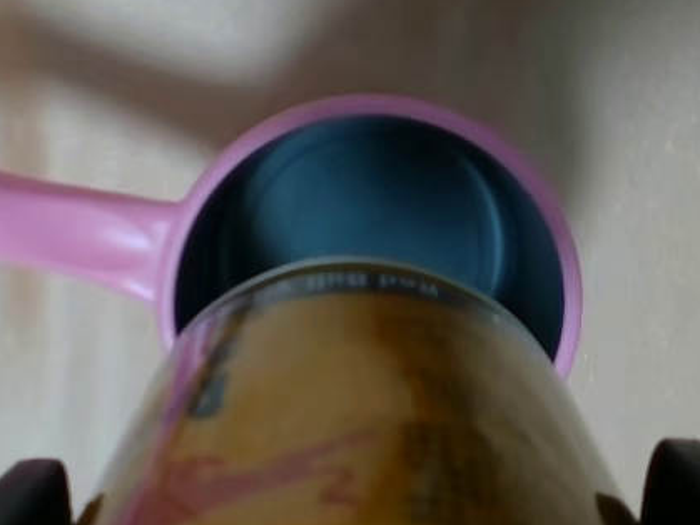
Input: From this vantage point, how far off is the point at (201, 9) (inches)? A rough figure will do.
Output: about 10 in
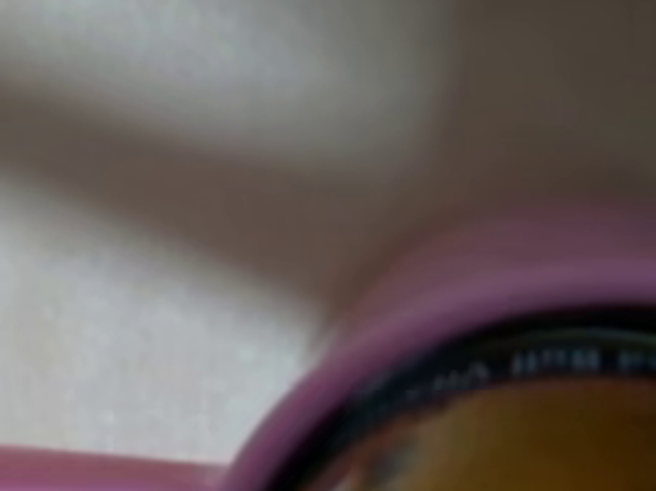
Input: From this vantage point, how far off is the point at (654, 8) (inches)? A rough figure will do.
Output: about 7 in
